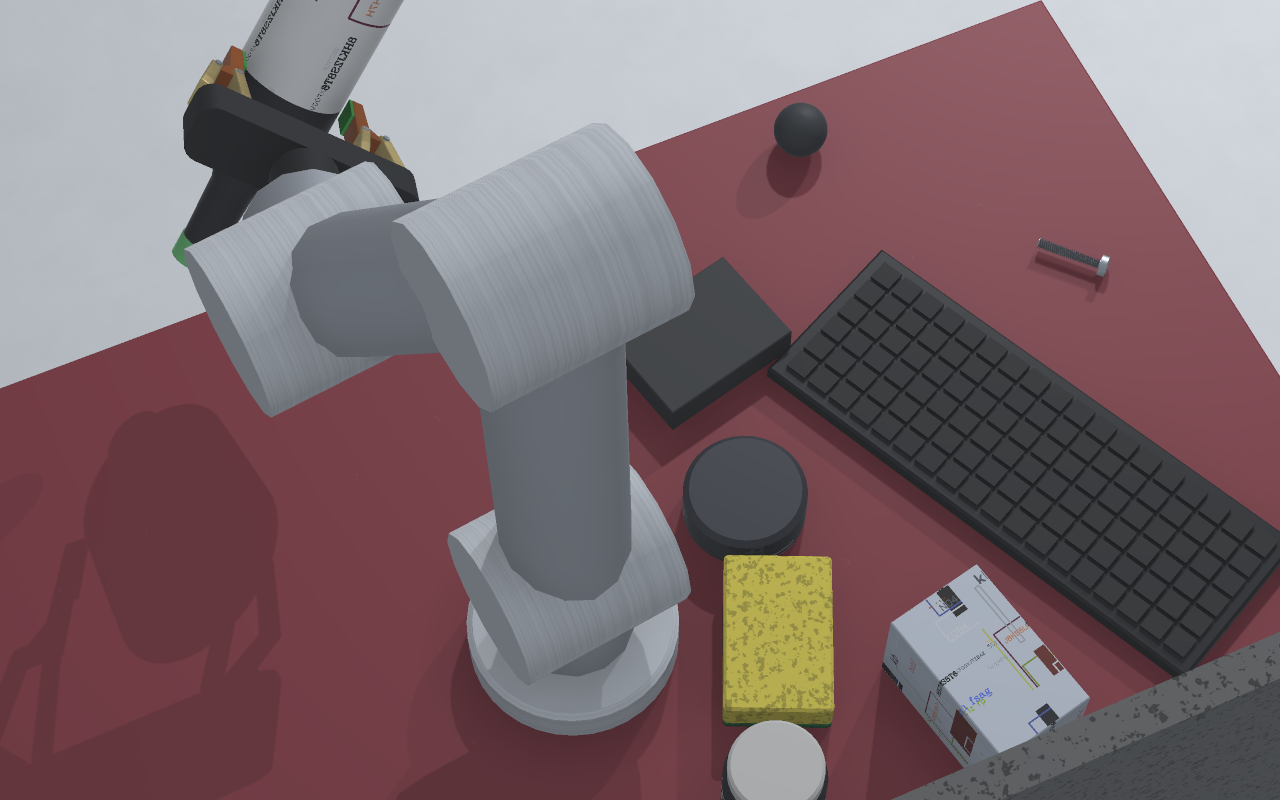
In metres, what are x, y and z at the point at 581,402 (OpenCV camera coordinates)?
(-0.031, 0.001, 1.344)

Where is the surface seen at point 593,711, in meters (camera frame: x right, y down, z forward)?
(-0.030, 0.202, 1.660)

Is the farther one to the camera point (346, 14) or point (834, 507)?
point (834, 507)

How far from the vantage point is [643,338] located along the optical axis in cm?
179.8

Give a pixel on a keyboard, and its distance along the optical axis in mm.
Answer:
[1032, 464], 1761 mm

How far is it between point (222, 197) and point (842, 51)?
1.350m

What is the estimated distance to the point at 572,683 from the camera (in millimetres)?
1668

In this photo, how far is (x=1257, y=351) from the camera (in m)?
1.820

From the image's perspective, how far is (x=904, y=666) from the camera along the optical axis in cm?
166.6

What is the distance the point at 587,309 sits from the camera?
125.4 cm

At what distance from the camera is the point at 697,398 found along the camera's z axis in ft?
5.838

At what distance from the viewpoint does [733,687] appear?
1.670 m

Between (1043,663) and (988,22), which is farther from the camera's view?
(988,22)

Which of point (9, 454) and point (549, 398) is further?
point (9, 454)

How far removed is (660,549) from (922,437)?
27.8 cm

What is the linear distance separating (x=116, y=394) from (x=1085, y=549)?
0.685 meters

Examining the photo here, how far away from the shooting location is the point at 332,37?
165.0cm

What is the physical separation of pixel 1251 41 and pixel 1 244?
4.713ft
